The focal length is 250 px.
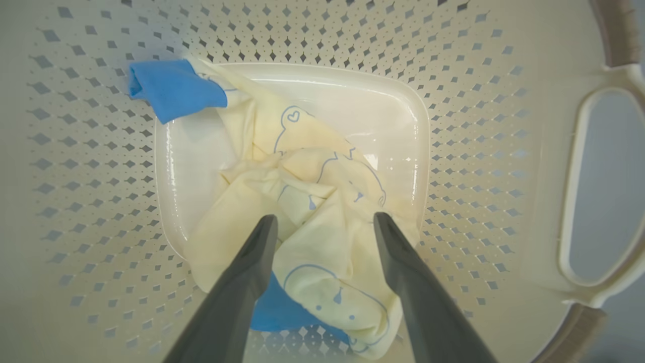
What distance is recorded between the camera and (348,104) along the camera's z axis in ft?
0.72

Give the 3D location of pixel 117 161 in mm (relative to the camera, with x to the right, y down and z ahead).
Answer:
(-149, -22, 173)

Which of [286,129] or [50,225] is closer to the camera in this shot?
[50,225]

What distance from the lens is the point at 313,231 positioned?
0.15 metres

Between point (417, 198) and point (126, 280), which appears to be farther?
point (417, 198)

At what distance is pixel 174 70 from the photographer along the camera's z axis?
16.2cm

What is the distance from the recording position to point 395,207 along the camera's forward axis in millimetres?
235

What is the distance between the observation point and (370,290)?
0.464ft

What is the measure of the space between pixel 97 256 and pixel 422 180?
0.27 meters

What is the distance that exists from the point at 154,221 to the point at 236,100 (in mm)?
126

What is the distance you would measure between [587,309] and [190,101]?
0.829 ft

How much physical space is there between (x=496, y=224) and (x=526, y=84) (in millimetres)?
92

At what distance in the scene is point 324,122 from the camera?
0.21m

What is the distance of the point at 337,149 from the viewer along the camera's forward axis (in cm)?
21.4

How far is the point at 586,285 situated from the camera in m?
0.12

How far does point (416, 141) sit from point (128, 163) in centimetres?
25.1

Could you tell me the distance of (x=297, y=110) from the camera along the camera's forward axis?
20.5cm

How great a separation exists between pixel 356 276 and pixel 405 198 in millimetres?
128

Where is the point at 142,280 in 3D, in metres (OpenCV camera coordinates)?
(-0.136, 0.066, 0.180)

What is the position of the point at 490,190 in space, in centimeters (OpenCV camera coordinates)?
(12.2, -0.1, 17.7)
